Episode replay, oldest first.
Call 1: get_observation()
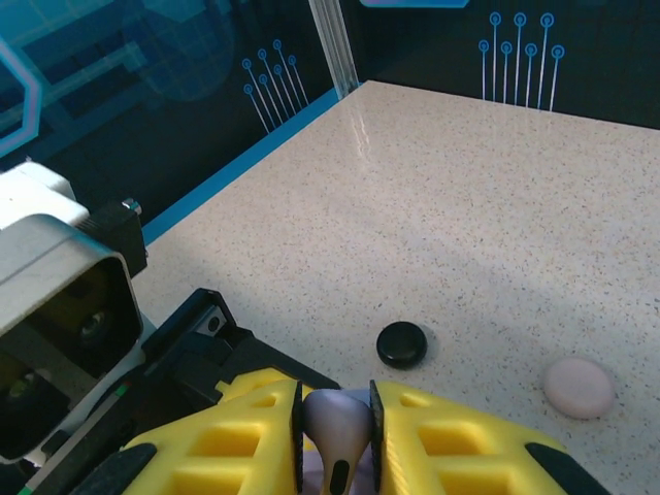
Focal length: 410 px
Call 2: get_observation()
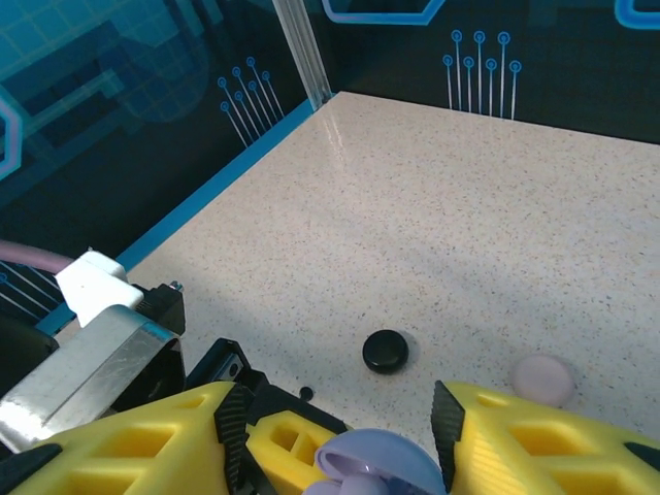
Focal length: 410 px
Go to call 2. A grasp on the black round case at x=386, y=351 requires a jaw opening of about 48mm.
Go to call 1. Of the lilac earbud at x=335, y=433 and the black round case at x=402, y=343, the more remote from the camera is the black round case.
